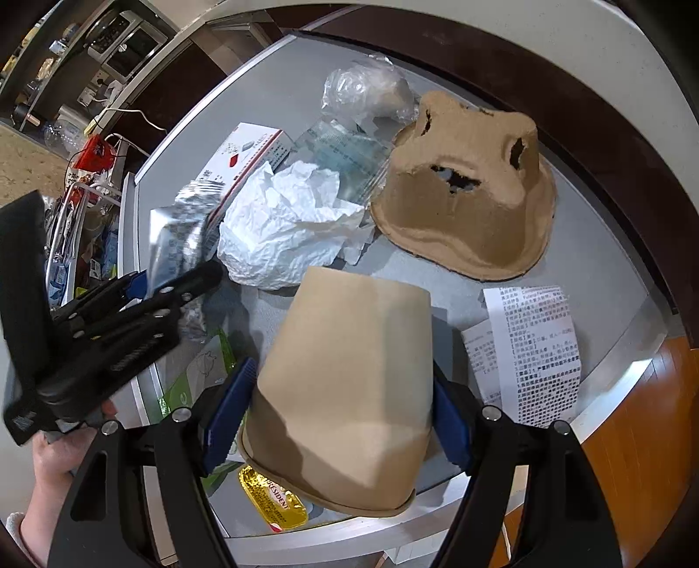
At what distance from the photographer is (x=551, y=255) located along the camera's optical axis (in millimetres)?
106

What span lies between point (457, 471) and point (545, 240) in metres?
0.125

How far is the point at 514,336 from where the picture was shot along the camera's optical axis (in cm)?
9.0

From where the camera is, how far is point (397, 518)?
4.07 inches

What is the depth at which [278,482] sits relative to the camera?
8.4 centimetres

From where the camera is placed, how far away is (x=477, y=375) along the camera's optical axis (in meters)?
0.110

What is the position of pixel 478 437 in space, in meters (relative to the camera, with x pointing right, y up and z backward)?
(0.043, -0.044, -0.066)

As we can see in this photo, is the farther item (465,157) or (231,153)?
(231,153)

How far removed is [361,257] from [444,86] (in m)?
0.156

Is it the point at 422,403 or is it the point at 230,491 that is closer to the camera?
the point at 422,403

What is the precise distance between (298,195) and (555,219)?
0.138 m

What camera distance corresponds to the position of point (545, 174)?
10.9 cm

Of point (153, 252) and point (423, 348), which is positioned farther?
point (153, 252)

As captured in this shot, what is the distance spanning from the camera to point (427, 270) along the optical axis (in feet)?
0.432

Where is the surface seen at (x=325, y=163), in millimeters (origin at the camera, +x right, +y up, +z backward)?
(-7, 73, -138)

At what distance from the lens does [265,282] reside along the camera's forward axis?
13.8cm

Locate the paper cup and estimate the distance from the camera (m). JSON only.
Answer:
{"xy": [350, 385], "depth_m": 0.090}

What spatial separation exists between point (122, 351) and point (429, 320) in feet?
0.435
